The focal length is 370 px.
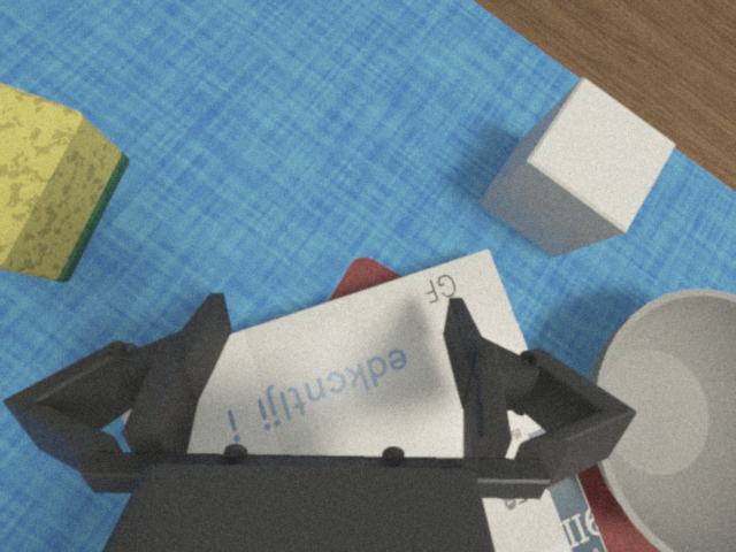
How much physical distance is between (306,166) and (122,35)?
110 mm

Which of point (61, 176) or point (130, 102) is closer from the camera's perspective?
point (61, 176)

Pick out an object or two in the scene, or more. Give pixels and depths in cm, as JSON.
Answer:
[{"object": "bowl", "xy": [676, 420], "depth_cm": 17.9}, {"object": "cube", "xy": [579, 173], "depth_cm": 14.5}]

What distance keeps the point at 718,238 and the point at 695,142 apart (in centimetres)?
114.2

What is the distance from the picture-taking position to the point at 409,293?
0.159 m

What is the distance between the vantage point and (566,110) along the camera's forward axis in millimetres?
149

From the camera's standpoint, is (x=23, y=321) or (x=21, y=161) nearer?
(x=21, y=161)

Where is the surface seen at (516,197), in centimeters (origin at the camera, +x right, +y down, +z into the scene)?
(6.6, -3.5, 16.7)

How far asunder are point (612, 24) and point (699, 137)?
40.0 cm

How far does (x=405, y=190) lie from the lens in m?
0.186

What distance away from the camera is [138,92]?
0.583 ft

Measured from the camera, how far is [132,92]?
17.7 cm

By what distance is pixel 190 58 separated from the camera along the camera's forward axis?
0.184 meters

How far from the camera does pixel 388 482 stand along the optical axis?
7.2cm

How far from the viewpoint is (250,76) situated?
7.33 inches

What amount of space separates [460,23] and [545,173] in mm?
119

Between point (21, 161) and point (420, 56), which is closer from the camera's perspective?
point (21, 161)

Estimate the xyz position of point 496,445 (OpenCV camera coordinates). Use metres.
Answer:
(0.030, 0.040, 0.088)
